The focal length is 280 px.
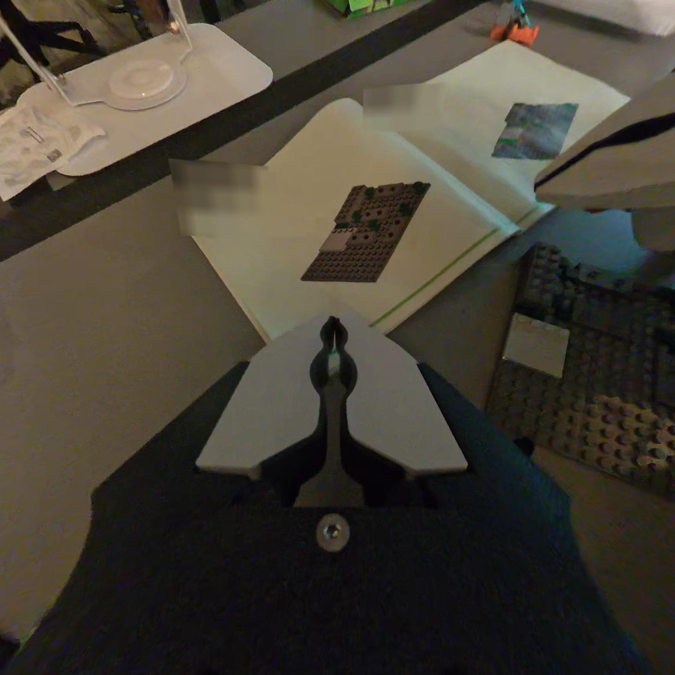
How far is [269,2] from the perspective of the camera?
0.353 metres

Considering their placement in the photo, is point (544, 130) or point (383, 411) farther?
point (544, 130)

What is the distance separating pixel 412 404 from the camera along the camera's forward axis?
0.080 metres

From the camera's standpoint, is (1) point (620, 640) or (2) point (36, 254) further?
(2) point (36, 254)

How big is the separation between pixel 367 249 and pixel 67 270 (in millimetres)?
224

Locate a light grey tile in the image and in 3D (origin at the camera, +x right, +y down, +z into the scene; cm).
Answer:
[535, 345], at (12.0, 0.5, 17.2)

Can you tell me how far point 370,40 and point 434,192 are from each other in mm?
256

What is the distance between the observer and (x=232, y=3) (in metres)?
1.789

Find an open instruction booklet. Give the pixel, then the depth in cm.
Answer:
(328, 175), 22.2 cm

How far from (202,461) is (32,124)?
385 millimetres

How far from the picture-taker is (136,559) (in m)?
0.048

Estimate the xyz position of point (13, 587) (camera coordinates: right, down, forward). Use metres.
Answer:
(-0.161, 0.124, 0.140)

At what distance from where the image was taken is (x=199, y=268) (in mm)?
209

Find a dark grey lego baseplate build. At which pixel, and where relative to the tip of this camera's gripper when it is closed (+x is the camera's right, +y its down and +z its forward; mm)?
(599, 383), offset (152, 36, 20)

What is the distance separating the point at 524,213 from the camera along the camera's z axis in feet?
0.691

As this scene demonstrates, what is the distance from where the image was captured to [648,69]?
277 millimetres

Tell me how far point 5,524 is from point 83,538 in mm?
45

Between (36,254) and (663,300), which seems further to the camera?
(36,254)

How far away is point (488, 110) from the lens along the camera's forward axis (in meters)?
0.259

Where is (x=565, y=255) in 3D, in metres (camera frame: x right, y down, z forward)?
(0.162, -0.059, 0.201)
